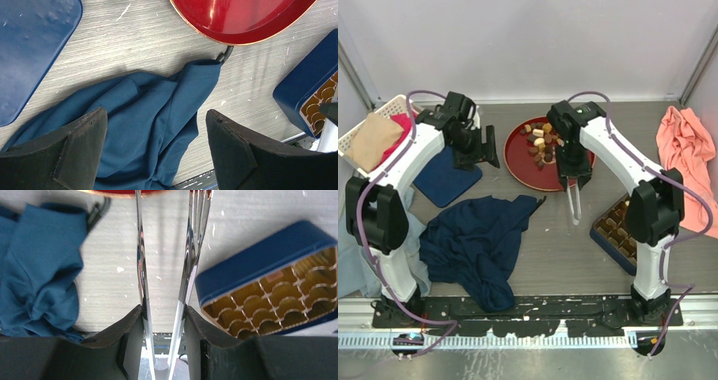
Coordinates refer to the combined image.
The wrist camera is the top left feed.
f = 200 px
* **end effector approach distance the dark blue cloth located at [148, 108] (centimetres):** 6.6
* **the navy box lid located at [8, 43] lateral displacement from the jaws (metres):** 0.148 left
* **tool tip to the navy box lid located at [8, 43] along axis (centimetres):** 7.8
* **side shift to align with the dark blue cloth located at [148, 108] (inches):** 0.5 left
